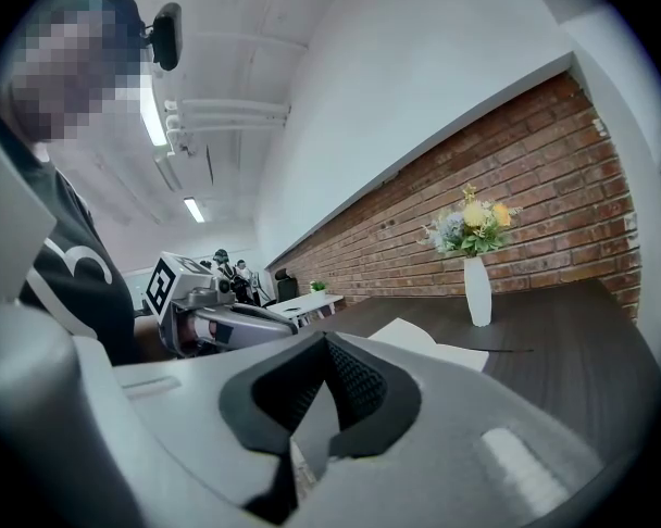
The camera sees the surface at x=314, y=249 at a depth of one hundred eighty-three centimetres.
The camera sees the surface at x=208, y=241 at a depth of three hundred seventy-three centimetres.
The camera sees the surface at x=188, y=214 at a depth of three hundred twenty-six centimetres.
The camera sees the surface at x=299, y=208 at a depth of one hundred sixty-one centimetres.
The camera sees the surface at x=449, y=246 at a depth of forty-one centimetres.
The camera sees the surface at x=400, y=273 at a depth of ninety-three centimetres.
The range from the camera to the surface at x=214, y=225 is three hundred eighty-two centimetres.
The distance from the surface at x=188, y=214 to the surface at x=214, y=225 is seventy-five centimetres.
